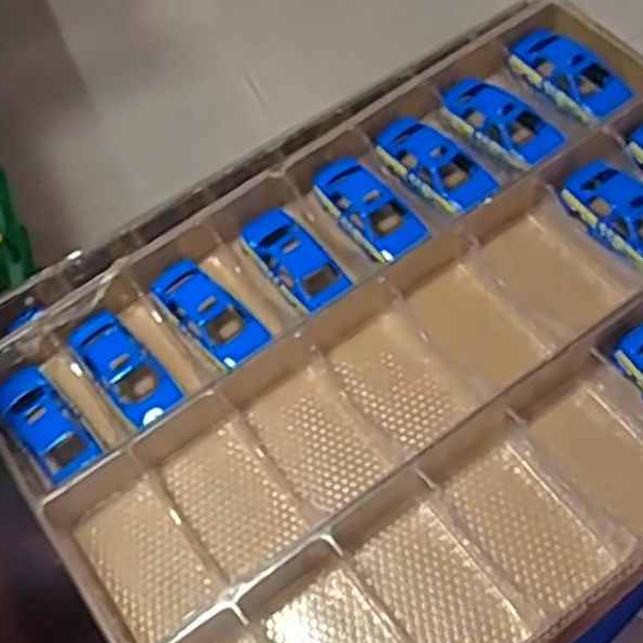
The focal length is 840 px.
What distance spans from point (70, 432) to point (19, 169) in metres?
1.094

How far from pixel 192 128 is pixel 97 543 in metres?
1.126

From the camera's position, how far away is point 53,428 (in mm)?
674

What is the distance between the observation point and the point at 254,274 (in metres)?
0.746

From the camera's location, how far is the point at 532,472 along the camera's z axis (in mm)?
622

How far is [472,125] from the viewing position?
2.572 feet

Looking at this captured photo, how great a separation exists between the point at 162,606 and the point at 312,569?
0.400ft

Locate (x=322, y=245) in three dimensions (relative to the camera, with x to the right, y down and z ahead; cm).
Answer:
(0.1, -6.2, 73.9)

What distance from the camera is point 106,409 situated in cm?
68.7

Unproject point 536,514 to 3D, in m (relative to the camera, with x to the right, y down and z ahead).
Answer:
(0.162, 0.146, 0.610)

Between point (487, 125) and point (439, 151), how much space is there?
0.049 metres

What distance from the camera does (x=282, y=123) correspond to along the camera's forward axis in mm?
1632

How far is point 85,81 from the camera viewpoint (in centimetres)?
175.0

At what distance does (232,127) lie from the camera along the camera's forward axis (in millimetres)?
1571

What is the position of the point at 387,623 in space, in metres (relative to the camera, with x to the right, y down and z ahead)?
(0.047, 0.215, 0.572)

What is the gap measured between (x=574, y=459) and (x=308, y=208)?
0.317m

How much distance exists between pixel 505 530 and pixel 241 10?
161.4 cm

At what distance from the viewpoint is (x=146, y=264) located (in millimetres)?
727
